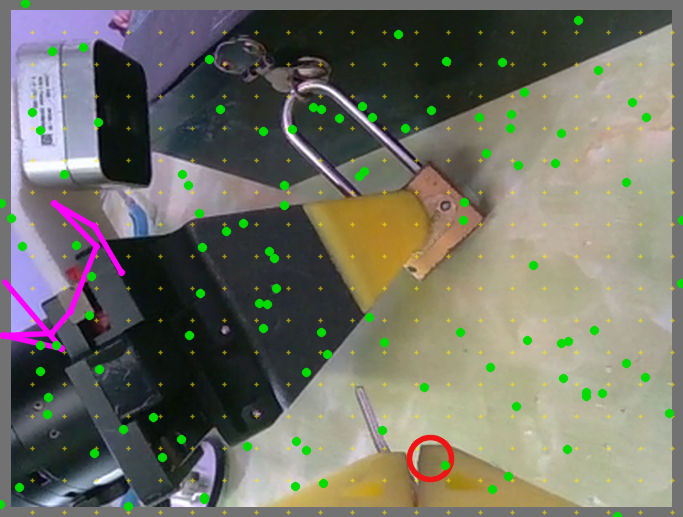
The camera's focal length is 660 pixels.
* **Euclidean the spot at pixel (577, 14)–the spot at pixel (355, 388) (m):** 0.15
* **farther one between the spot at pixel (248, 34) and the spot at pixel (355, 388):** spot at pixel (355, 388)
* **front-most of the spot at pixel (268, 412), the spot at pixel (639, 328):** spot at pixel (639, 328)
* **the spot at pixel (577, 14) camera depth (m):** 0.16
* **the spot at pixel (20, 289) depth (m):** 0.73
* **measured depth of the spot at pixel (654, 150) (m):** 0.16
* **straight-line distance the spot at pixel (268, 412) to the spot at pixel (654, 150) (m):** 0.13
